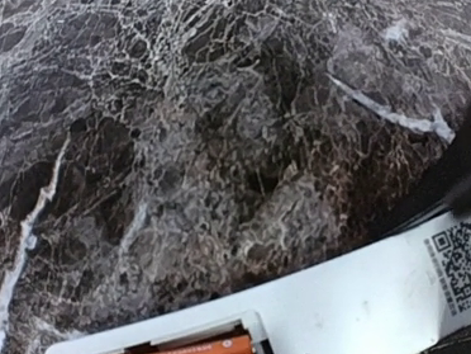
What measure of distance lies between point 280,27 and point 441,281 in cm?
10.7

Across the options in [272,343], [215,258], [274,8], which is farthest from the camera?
[274,8]

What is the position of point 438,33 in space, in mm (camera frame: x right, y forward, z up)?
(87, 165, 61)

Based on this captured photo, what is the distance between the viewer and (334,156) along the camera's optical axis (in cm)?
14.7

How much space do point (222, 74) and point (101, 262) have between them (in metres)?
0.077

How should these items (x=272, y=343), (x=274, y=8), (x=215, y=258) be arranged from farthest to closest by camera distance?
(x=274, y=8) → (x=215, y=258) → (x=272, y=343)

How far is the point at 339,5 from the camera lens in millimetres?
164

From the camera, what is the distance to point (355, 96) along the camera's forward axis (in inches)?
6.04

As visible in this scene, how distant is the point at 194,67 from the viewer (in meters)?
0.152

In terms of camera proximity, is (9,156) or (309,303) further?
(9,156)

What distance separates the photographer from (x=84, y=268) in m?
0.131

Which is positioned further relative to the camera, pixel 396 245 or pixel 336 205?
pixel 336 205

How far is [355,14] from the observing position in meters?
0.163

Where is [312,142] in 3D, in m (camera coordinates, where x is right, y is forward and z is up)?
(0.026, 0.148, 0.012)

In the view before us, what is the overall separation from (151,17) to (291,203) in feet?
0.286

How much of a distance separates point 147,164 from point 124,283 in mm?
39

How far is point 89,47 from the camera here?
5.96 inches

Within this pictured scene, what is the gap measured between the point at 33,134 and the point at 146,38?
0.177 feet

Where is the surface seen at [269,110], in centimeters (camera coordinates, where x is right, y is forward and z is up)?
(1.2, 14.9, 2.3)

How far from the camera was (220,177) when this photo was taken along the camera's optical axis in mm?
142

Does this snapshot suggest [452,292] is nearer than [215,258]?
Yes

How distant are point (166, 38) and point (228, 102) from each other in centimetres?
3.5

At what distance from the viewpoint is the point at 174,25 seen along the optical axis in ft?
0.512
